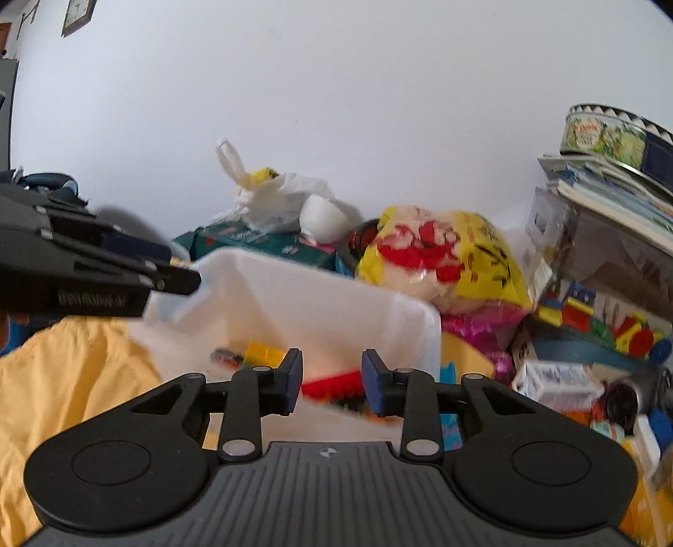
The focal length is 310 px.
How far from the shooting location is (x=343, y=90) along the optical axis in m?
0.556

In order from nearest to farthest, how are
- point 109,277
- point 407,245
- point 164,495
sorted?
point 164,495 < point 109,277 < point 407,245

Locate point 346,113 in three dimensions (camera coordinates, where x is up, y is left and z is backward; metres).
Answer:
(0.347, -0.026, -0.576)

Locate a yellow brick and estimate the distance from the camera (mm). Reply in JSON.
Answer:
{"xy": [263, 353], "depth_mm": 393}

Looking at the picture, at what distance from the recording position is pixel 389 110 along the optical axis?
547 mm

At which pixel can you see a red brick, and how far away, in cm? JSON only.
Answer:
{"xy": [332, 385], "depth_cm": 34.2}

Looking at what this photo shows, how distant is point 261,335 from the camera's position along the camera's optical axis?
418mm

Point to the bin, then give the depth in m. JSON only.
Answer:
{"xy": [319, 303], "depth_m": 0.370}

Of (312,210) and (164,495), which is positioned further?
(312,210)

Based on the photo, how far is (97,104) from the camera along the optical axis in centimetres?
70.7

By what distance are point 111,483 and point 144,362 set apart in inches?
15.25

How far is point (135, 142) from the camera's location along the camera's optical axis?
746mm

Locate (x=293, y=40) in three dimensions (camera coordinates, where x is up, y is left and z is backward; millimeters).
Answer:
(526, 87, -528)

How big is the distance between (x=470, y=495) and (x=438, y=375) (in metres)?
0.209

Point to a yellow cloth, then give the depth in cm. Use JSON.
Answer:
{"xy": [75, 361], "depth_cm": 29.7}

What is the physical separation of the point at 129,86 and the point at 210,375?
95.5cm

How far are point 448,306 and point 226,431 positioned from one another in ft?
1.279

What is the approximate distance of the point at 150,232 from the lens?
891 mm

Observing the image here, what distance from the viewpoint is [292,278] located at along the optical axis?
14.42 inches

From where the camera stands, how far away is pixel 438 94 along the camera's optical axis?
50.2cm

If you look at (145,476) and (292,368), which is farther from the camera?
(292,368)
